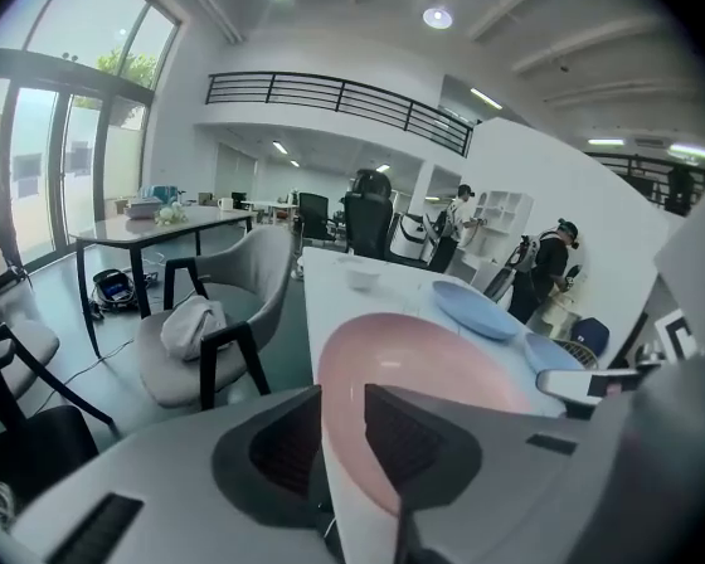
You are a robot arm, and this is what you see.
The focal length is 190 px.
The range from the camera to the point at column 252, row 278 is 65.2 centimeters.
From the point at column 166, row 223 to the point at column 252, row 278 it is 47.3 centimeters.
Between the point at column 176, row 336 and the point at column 166, row 223, the one lying at greater depth is the point at column 166, row 223.
From the viewpoint of this photo, the point at column 348, row 207 is 131.7 centimeters away.
The point at column 461, row 271 and the point at column 176, row 336 sit about 346.9 centimeters from each other.
As far as I can tell, the point at column 461, row 271 is 296.8 centimeters from the camera.
From where the picture was taken, the point at column 398, row 268 is about 65.6 centimeters away.
The direct distance between the point at column 463, row 136 and the point at column 398, row 268 works out to 507.2 centimeters.
